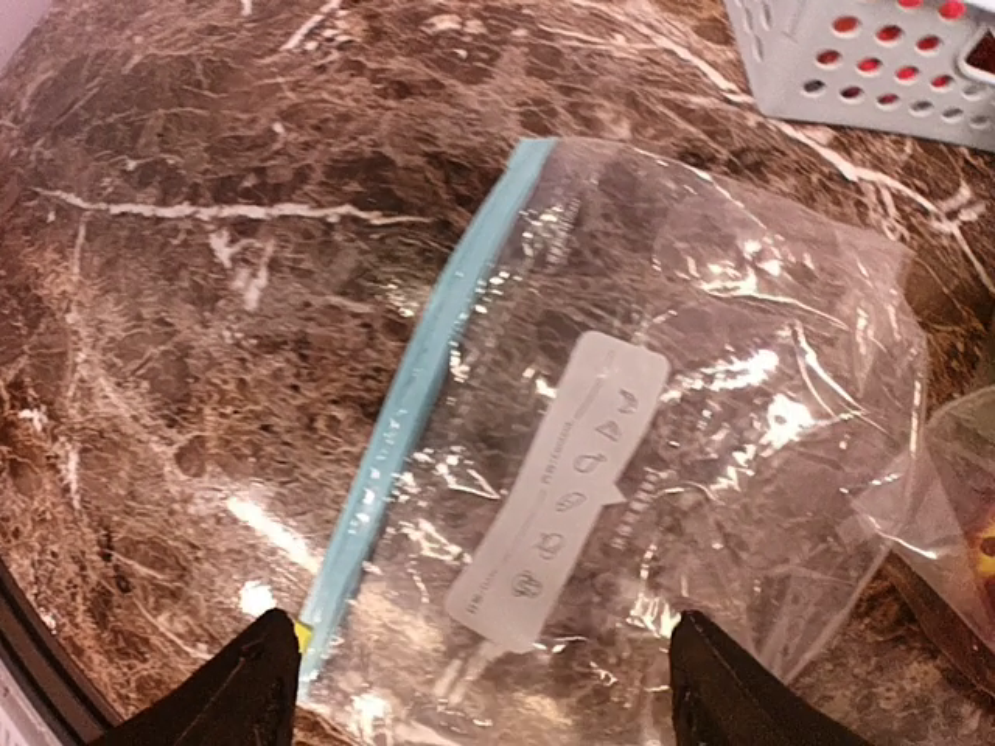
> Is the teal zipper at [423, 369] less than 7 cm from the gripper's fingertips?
no
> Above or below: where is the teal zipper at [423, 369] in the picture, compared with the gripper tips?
above
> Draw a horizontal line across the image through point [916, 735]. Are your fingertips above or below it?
above
